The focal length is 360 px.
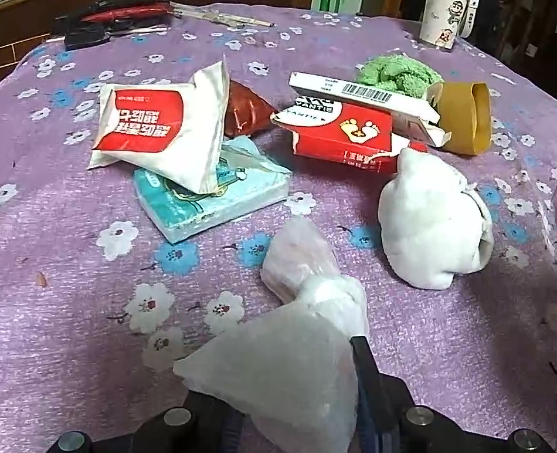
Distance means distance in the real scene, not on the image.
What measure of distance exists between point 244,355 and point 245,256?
0.264ft

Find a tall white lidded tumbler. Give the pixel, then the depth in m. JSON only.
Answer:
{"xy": [449, 4], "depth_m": 0.521}

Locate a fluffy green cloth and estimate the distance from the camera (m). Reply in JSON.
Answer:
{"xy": [395, 73], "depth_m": 0.278}

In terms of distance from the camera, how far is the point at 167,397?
0.402 feet

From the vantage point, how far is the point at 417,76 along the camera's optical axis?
0.277 meters

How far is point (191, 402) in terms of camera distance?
83 millimetres

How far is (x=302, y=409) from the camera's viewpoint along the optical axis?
87 mm

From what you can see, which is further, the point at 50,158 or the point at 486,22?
the point at 486,22

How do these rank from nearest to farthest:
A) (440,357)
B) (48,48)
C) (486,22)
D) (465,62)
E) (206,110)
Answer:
(440,357) < (206,110) < (48,48) < (465,62) < (486,22)

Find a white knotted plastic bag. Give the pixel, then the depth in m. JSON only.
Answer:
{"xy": [433, 230], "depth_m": 0.158}

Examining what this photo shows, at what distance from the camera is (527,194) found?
255mm

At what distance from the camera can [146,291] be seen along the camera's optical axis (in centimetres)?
15.6

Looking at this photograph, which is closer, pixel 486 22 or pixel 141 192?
pixel 141 192

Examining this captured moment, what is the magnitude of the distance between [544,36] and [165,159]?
146.12 inches

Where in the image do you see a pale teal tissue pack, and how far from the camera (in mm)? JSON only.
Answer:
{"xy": [214, 204], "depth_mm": 178}

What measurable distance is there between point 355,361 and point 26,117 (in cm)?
34.2

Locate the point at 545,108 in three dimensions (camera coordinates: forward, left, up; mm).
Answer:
(447, -429, 204)

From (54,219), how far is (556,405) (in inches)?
11.54

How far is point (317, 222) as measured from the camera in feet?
0.652

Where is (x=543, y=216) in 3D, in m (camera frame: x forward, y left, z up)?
(0.235, -0.213, 0.012)

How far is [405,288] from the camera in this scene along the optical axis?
0.172 m
